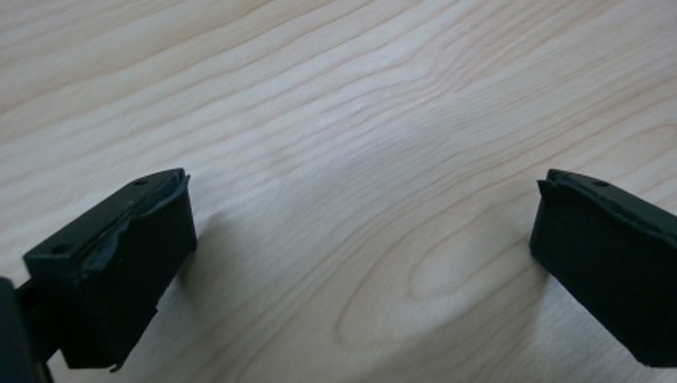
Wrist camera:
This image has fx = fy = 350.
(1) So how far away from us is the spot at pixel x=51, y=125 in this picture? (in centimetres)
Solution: Around 10.6 centimetres
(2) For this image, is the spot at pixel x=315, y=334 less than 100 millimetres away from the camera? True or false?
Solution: True
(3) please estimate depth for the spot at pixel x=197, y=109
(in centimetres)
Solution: Around 10.9 centimetres
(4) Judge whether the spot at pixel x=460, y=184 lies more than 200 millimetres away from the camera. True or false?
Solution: False
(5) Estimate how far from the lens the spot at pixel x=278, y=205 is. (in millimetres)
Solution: Around 98 millimetres
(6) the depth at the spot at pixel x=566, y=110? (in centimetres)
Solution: Around 11.3 centimetres
